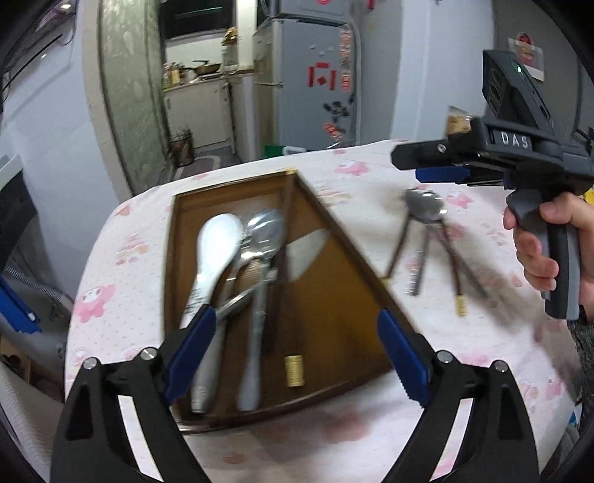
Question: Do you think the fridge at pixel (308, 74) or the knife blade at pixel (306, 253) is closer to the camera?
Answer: the knife blade

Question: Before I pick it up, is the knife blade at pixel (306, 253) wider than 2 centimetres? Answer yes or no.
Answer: yes

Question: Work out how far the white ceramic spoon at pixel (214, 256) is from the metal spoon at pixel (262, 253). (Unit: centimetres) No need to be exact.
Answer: 5 centimetres

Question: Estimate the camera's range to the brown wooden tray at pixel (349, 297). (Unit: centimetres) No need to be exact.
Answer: 19 centimetres

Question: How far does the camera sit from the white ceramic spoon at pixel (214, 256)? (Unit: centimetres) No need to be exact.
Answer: 20 centimetres

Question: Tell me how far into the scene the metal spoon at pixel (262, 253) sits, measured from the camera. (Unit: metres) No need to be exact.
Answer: 0.21 metres

